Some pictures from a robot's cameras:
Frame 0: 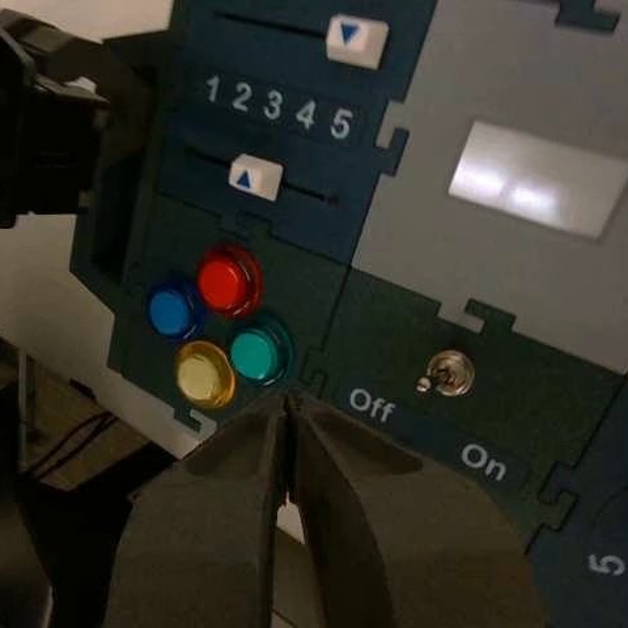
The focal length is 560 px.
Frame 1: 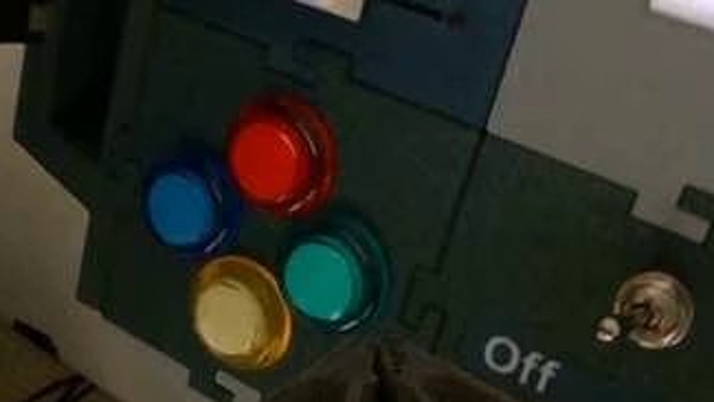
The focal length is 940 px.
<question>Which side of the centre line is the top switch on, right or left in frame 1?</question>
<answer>right</answer>
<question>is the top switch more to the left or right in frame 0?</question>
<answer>right</answer>
